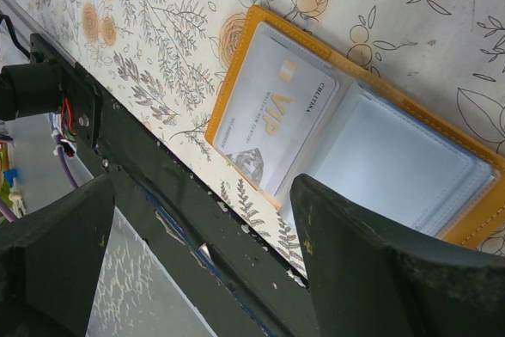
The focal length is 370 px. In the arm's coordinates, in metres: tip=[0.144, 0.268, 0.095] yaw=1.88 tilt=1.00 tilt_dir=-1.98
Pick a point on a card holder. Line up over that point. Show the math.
Card holder: pixel (366, 139)
Going straight down, the gripper lands at: (314, 141)
Offset right in the image: about 0.028 m
Offset up in the image: about 0.007 m
Image right, in the arm's axes = (cos(yaw), sin(yaw)) = (cos(1.88), sin(1.88)) = (-0.304, 0.953)
Image up, in the arm's axes = (-sin(yaw), cos(yaw)) = (-0.953, -0.304)
Move = offset right * image right + offset up * image up = 0.028 * (-0.304, 0.953) + 0.007 * (-0.953, -0.304) = (-0.015, 0.025) m
New position = tip + move = (0.144, 0.268) + (-0.015, 0.025) = (0.129, 0.293) m
Distance to move = sqrt((-0.015)^2 + 0.025^2) = 0.029 m
Already lined up (within 0.02 m)? 0.029 >= 0.02, so no
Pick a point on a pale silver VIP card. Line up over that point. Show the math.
Pale silver VIP card: pixel (282, 92)
Going straight down, the gripper lands at: (314, 141)
Offset right in the image: about -0.022 m
Offset up in the image: about 0.023 m
Image right, in the arm's axes = (cos(yaw), sin(yaw)) = (cos(1.88), sin(1.88)) = (-0.304, 0.953)
Image up, in the arm's axes = (-sin(yaw), cos(yaw)) = (-0.953, -0.304)
Move = offset right * image right + offset up * image up = -0.022 * (-0.304, 0.953) + 0.023 * (-0.953, -0.304) = (-0.015, -0.028) m
New position = tip + move = (0.144, 0.268) + (-0.015, -0.028) = (0.129, 0.240) m
Distance to move = sqrt((-0.015)^2 + (-0.028)^2) = 0.032 m
Already lined up (within 0.02 m)? 0.032 >= 0.02, so no
